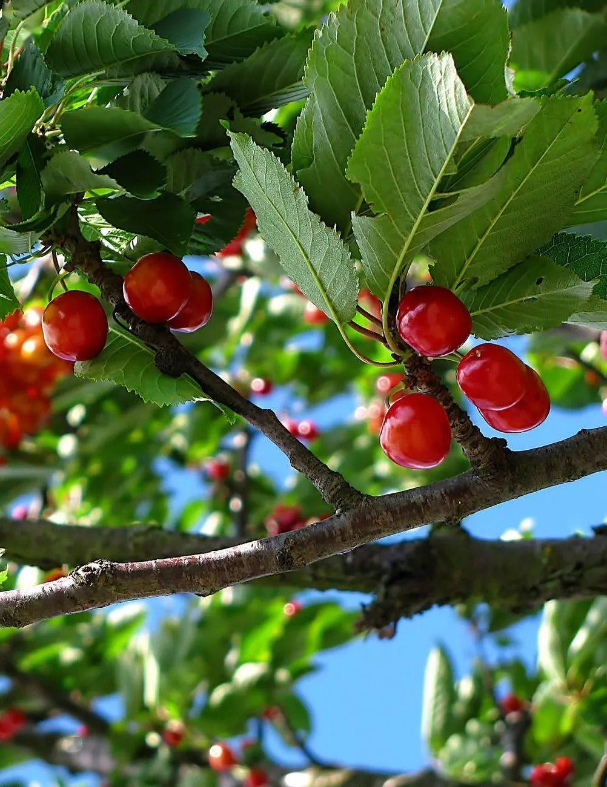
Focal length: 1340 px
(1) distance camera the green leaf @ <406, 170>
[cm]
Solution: Approximately 35.0 centimeters
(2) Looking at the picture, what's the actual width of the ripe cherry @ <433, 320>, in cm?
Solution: Approximately 2.0 centimeters
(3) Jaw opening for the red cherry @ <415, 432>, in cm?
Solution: Approximately 2.0 centimeters
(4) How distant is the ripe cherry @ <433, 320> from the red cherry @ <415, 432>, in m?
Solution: Approximately 0.033 meters
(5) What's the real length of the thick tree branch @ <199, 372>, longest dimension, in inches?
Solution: Approximately 4.8 inches
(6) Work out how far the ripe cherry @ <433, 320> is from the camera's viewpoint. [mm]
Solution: Approximately 360 millimeters
